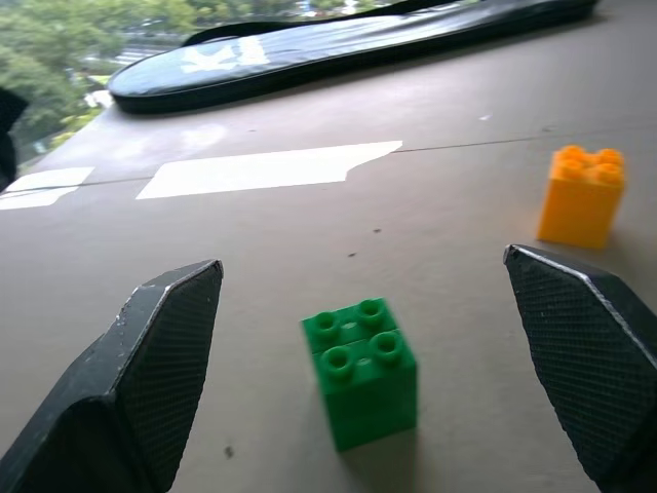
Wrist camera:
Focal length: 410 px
Q1. How much jaw opening does the green cube located at column 365, row 367 require?
A1. Maybe 0.029 m.

Q2. Length of the green cube located at column 365, row 367 (longest side)?
A2. 0.045 m, roughly.

Q3. How long is the yellow cube located at column 587, row 182?
A3. close to 0.046 m

Q4. Let me know the depth of the green cube located at column 365, row 367.
A4. About 0.120 m.

